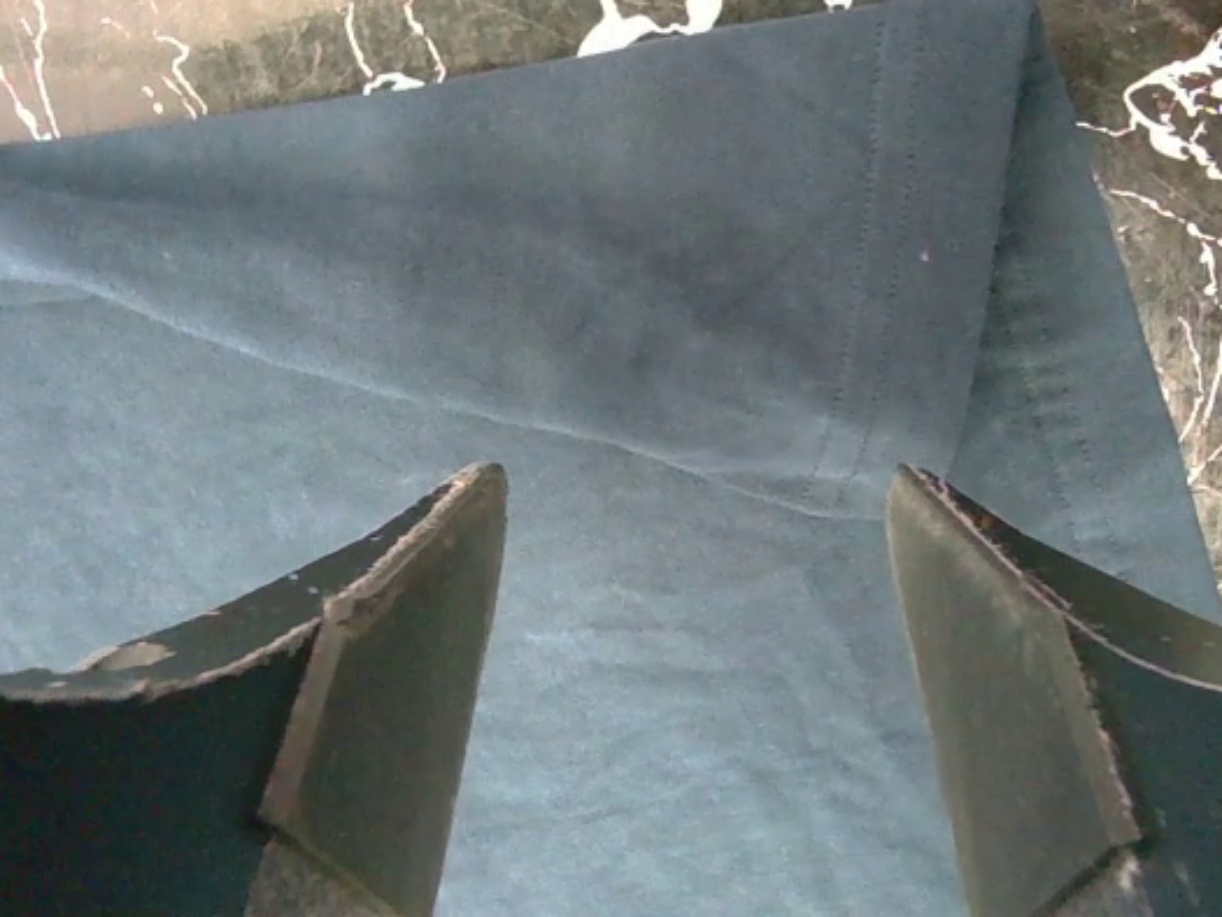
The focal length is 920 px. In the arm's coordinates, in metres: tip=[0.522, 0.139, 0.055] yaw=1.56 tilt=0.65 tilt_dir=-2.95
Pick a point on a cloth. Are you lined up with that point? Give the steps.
Cloth: pixel (711, 278)
Where the gripper would land if lowered vertically: (725, 414)
Offset right in the picture ≈ -0.002 m
Offset up in the picture ≈ 0.028 m
Picture right, in the arm's axes = (cos(yaw), sin(yaw)) = (cos(1.56), sin(1.56)) = (0.011, 1.000)
Picture up, in the arm's axes = (-sin(yaw), cos(yaw)) = (-1.000, 0.011)
Move = offset right × picture right + offset up × picture up = -0.002 × (0.011, 1.000) + 0.028 × (-1.000, 0.011) = (-0.028, -0.002) m
New position = tip + move = (0.522, 0.139) + (-0.028, -0.002) = (0.494, 0.137) m
Distance to move = √((-0.028)² + (-0.002)²) = 0.028 m
Lined up (within 0.02 m)? 0.028 ≥ 0.02, so no
